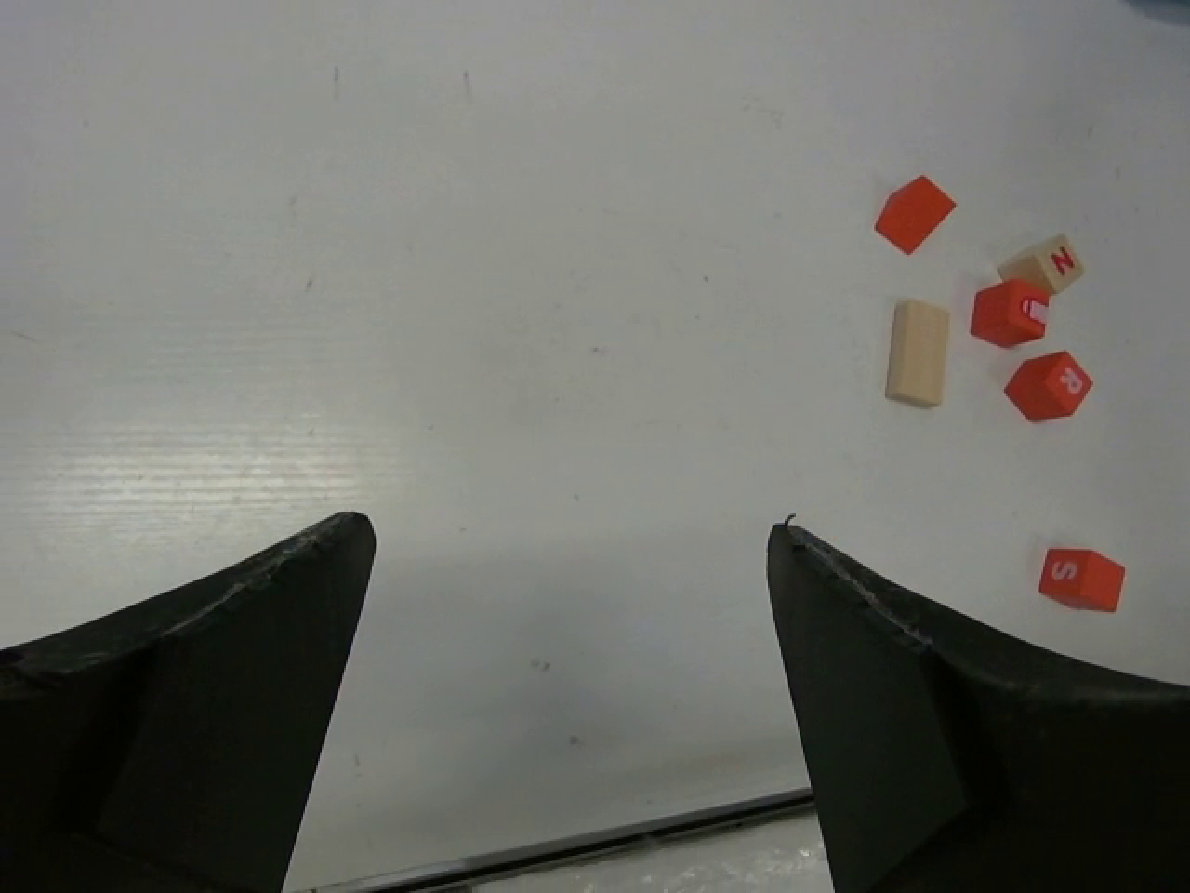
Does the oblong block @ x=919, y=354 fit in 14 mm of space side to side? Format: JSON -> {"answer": false}
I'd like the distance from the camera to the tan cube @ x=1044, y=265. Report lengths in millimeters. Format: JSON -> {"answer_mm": 442}
